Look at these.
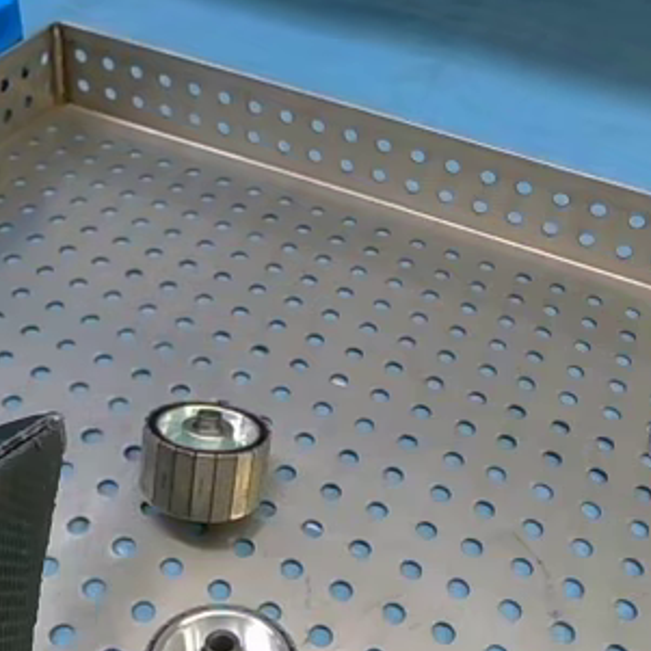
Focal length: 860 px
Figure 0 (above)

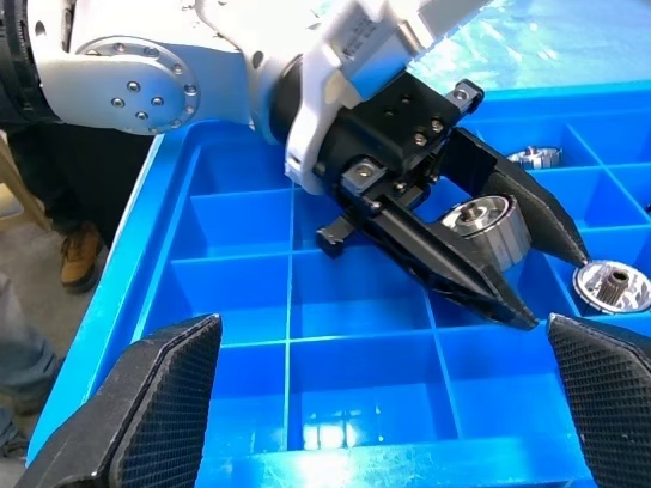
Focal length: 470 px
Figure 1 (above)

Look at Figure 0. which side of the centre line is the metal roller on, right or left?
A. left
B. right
A.

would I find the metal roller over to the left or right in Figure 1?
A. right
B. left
A.

